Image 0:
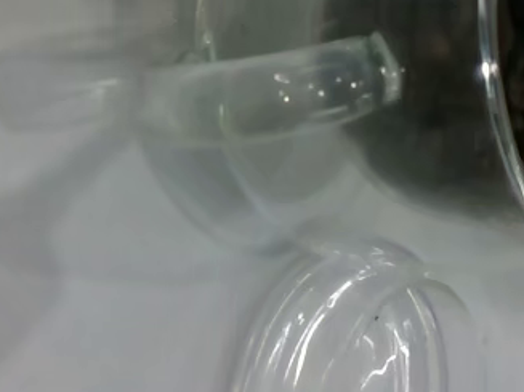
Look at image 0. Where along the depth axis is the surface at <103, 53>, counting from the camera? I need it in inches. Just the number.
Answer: 7.9
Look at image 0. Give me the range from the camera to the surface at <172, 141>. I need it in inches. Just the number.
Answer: 8.5
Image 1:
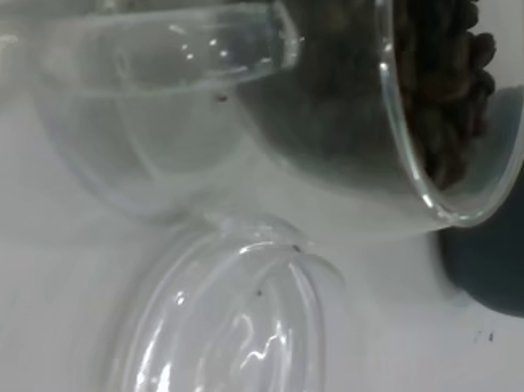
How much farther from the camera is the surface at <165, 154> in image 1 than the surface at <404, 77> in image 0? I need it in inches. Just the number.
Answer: 2.5
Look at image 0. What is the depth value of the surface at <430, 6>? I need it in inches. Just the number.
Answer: 7.0
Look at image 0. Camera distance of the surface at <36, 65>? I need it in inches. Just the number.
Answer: 7.4
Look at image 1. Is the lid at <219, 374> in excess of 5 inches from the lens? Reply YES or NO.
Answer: YES.
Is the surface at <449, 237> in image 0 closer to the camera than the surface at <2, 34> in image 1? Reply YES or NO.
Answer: NO.
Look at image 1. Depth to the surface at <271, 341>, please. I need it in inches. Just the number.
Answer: 11.4
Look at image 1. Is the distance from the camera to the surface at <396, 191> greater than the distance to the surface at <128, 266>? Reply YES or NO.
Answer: NO.
